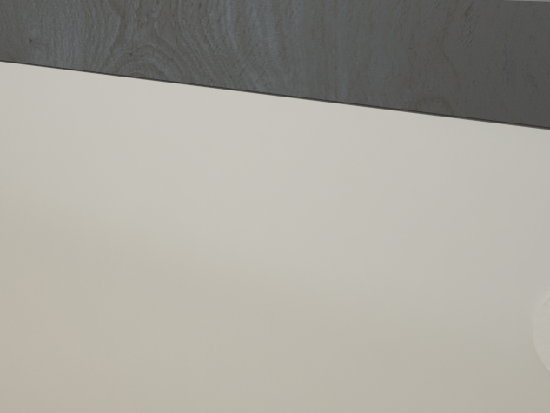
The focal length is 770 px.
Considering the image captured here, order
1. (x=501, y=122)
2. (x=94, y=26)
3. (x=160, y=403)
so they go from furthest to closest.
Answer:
(x=160, y=403)
(x=94, y=26)
(x=501, y=122)

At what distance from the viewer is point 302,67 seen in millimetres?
292

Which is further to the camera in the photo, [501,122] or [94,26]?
[94,26]

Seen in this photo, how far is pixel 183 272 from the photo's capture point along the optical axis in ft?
1.20

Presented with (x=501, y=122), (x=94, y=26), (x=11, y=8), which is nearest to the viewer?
(x=501, y=122)

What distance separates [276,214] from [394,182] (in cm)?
6

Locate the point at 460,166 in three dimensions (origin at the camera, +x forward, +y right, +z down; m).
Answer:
(0.27, 0.06, -0.01)

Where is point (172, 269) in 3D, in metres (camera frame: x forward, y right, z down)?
(0.37, -0.05, 0.03)

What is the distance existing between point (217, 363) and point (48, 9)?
19cm

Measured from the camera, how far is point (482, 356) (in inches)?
11.4

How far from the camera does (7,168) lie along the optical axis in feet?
1.39

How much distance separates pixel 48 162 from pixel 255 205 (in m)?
0.13

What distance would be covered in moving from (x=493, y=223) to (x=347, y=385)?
103 mm

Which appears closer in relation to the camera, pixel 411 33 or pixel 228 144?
pixel 411 33

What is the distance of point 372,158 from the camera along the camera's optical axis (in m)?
0.29

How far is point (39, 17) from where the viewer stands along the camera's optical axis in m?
0.37

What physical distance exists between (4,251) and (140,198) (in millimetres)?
126

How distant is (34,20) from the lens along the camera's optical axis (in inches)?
14.6

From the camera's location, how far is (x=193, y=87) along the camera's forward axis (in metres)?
0.33

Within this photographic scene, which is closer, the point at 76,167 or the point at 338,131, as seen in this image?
the point at 338,131

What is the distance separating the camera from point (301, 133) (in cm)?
30

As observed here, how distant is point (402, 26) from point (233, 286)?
15cm

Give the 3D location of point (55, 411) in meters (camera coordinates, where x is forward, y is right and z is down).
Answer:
(0.47, -0.13, 0.12)
